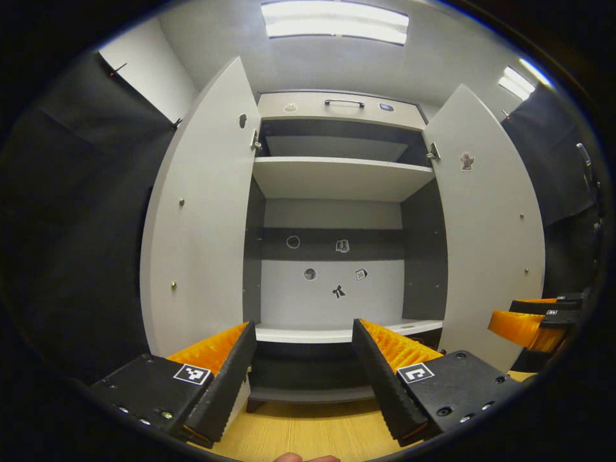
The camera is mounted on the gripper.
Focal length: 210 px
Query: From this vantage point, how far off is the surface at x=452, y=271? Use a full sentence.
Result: From the lens, the surface at x=452, y=271 is about 35.0 cm away.
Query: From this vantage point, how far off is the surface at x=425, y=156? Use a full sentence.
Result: From the lens, the surface at x=425, y=156 is about 43.3 cm away.
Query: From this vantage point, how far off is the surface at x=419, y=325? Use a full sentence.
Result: From the lens, the surface at x=419, y=325 is about 37.6 cm away.
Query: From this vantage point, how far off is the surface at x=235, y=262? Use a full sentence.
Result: From the lens, the surface at x=235, y=262 is about 34.8 cm away.
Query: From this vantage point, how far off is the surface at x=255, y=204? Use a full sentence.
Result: From the lens, the surface at x=255, y=204 is about 52.5 cm away.
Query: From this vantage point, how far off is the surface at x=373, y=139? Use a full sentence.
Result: From the lens, the surface at x=373, y=139 is about 51.0 cm away.
